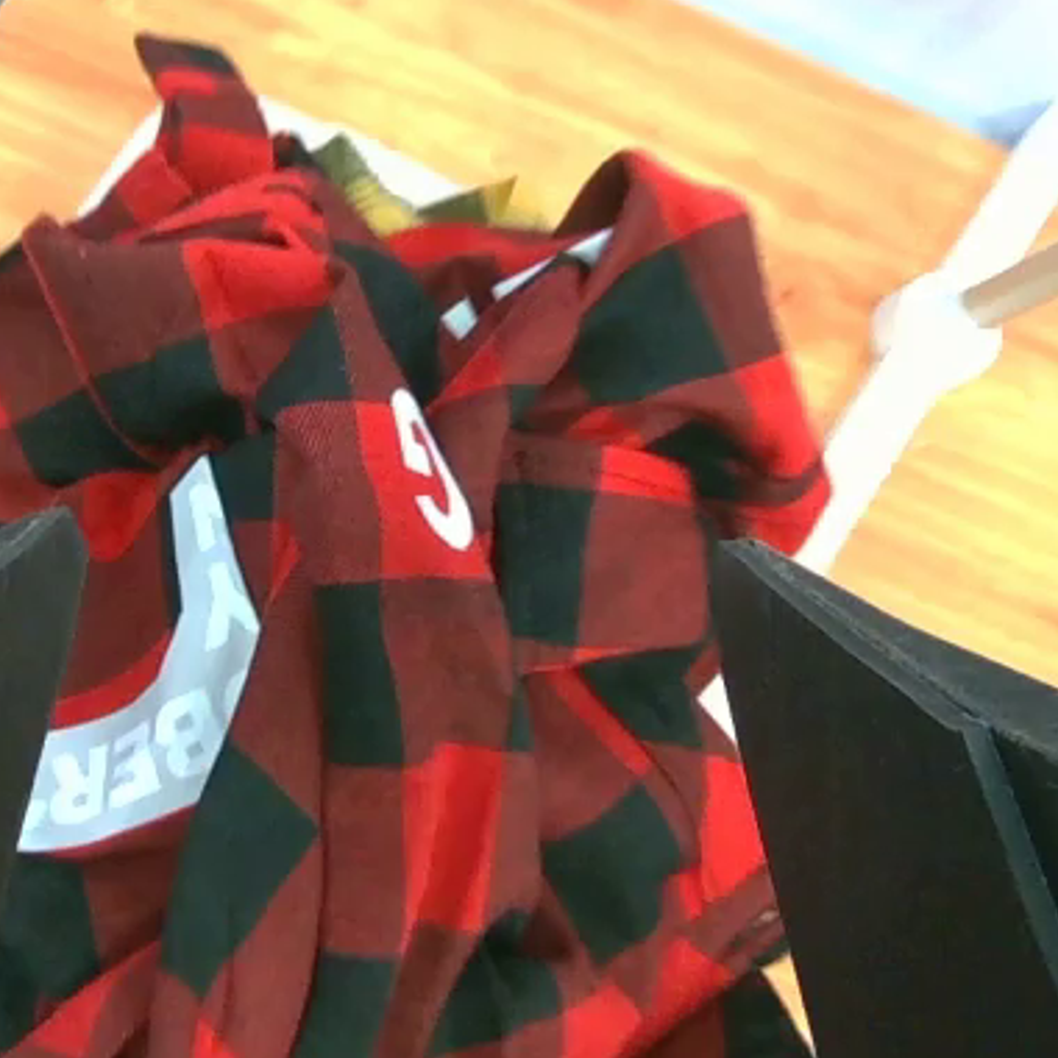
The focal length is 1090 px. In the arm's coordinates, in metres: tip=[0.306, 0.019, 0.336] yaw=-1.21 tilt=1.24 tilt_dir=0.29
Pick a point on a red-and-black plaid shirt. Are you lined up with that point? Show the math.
Red-and-black plaid shirt: at (407, 622)
Spot straight below the gripper: (332, 622)
Offset right in the picture ≈ 0.015 m
Offset up in the picture ≈ 0.001 m
Picture right, in the arm's axes = (cos(yaw), sin(yaw)) = (cos(-1.21), sin(-1.21)) = (0.353, -0.936)
Picture up, in the arm's axes = (-sin(yaw), cos(yaw)) = (0.936, 0.353)
Move = offset right × picture right + offset up × picture up = 0.015 × (0.353, -0.936) + 0.001 × (0.936, 0.353) = (0.006, -0.014) m
Target = tip + move = (0.306, 0.019) + (0.006, -0.014) = (0.312, 0.005) m
Length of the move = √(0.006² + (-0.014)²) = 0.015 m
Lined up (within 0.02 m)? 0.015 < 0.02, so yes
